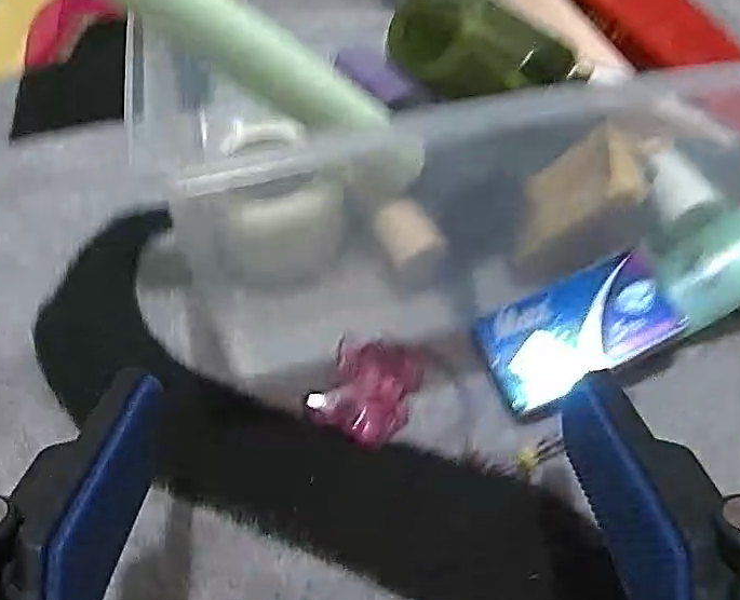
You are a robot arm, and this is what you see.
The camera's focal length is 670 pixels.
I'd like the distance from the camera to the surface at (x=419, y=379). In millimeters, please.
Approx. 162 mm.

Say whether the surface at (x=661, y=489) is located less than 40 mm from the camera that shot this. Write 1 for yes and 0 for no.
0

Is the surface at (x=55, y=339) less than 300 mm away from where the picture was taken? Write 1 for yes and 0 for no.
1

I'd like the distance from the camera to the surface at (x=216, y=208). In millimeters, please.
Approx. 114 mm.

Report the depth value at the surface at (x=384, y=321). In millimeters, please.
Approx. 159 mm.

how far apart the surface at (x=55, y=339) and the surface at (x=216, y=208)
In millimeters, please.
Approx. 81 mm.

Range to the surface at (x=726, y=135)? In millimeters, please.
Approx. 136 mm.

